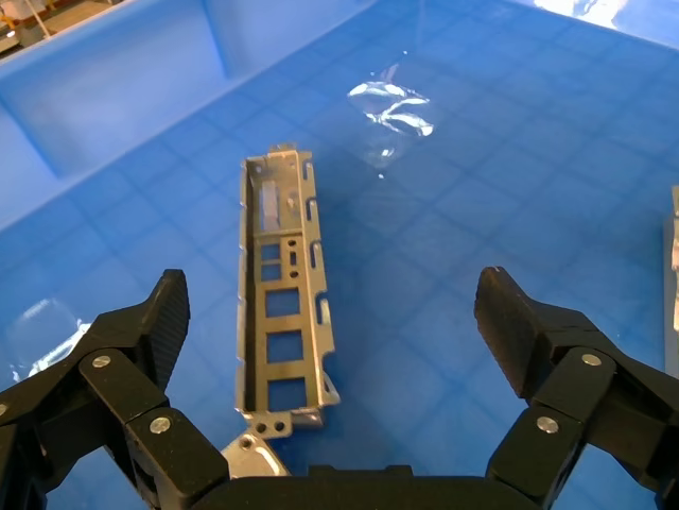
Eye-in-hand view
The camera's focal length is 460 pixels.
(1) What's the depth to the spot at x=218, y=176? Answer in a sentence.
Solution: The z-distance from the camera to the spot at x=218, y=176 is 0.361 m.
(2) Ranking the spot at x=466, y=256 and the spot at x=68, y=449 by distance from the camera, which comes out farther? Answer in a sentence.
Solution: Of the spot at x=466, y=256 and the spot at x=68, y=449, the one with the larger depth is the spot at x=466, y=256.
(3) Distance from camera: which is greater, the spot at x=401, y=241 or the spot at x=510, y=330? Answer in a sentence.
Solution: Between the spot at x=401, y=241 and the spot at x=510, y=330, the one lying at greater depth is the spot at x=401, y=241.
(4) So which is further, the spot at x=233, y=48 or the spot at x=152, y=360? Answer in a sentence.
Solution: Ranking the spot at x=233, y=48 and the spot at x=152, y=360 by depth, the farther comes out as the spot at x=233, y=48.
